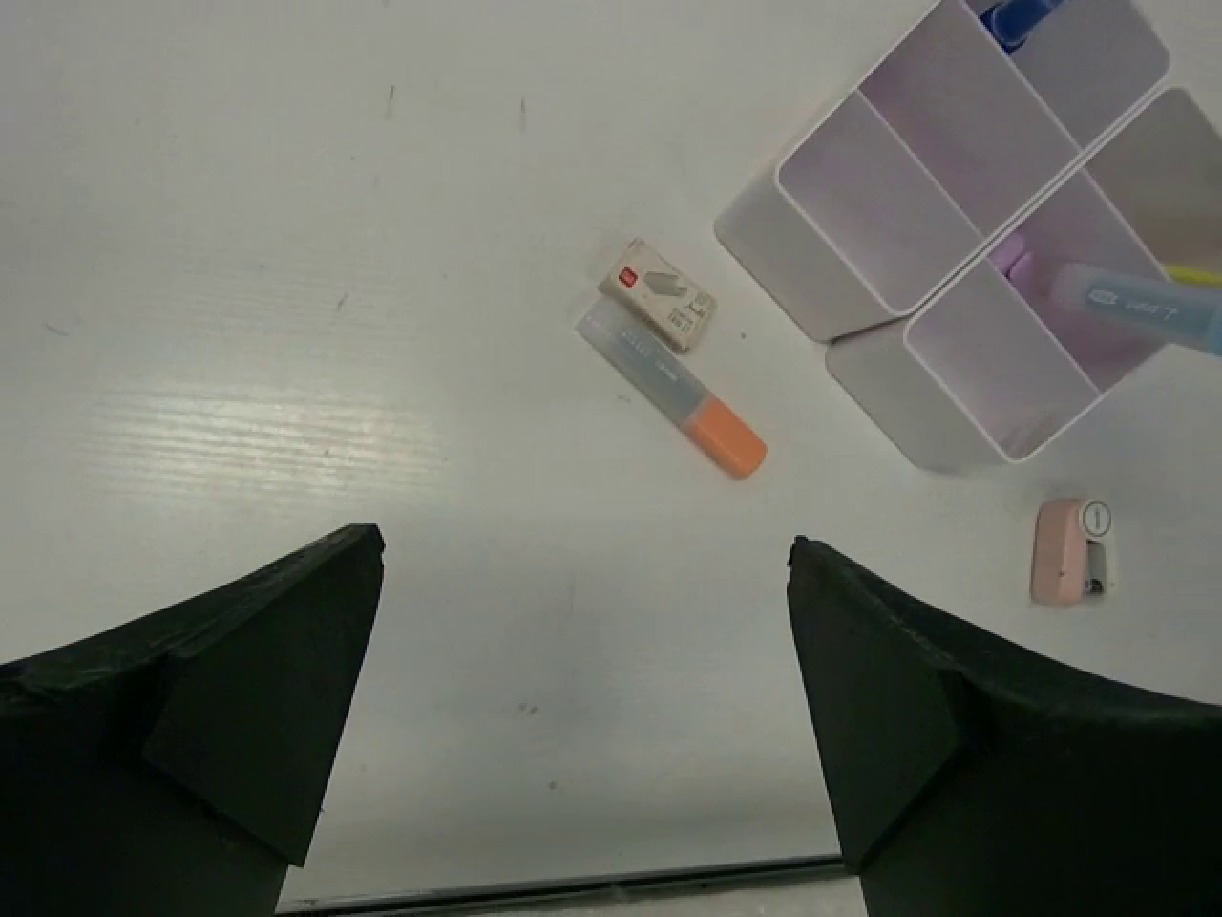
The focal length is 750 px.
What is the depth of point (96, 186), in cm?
32.0
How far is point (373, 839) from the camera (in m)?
0.34
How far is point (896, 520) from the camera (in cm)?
42.8
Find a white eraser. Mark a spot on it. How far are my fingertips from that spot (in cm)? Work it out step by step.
Where the fingertips would meet: at (580, 549), depth ~ 14.9 cm
White eraser: at (642, 281), depth ~ 37.4 cm
Ahead = object depth - fingertip depth = 37.4 - 14.9 = 22.5 cm
Right of the fingertips ~ 2.2 cm
Down from the fingertips ~ -10.8 cm
Distance = sqrt(ahead**2 + right**2 + down**2) = sqrt(22.5**2 + 2.2**2 + (-10.8)**2) = 25.1 cm
